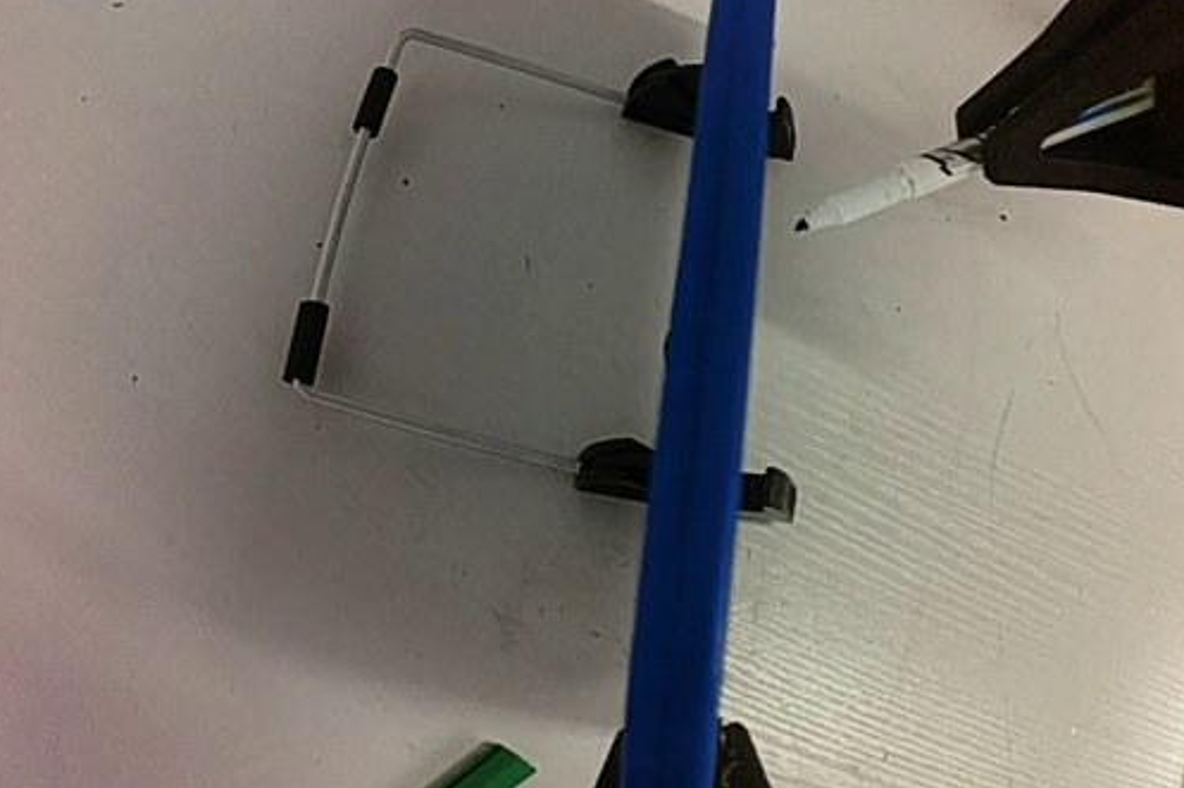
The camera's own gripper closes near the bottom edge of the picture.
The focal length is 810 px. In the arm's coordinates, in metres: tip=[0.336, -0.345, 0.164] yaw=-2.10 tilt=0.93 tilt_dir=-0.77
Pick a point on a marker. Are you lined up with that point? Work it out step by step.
Marker: pixel (956, 163)
Where the gripper would land if it went straight down: (541, 721)
Error right in the picture ≈ 0.081 m
Error up in the picture ≈ 0.133 m
Picture right, in the arm's axes = (cos(yaw), sin(yaw)) = (cos(-2.10), sin(-2.10)) = (-0.505, -0.863)
Picture up, in the arm's axes = (-sin(yaw), cos(yaw)) = (0.863, -0.505)
Move = error right × picture right + error up × picture up = 0.081 × (-0.505, -0.863) + 0.133 × (0.863, -0.505) = (0.074, -0.137) m
New position = tip + move = (0.336, -0.345) + (0.074, -0.137) = (0.410, -0.482) m
Length of the move = √(0.074² + (-0.137)²) = 0.156 m
Lined up (within 0.02 m)? 0.156 ≥ 0.02, so no
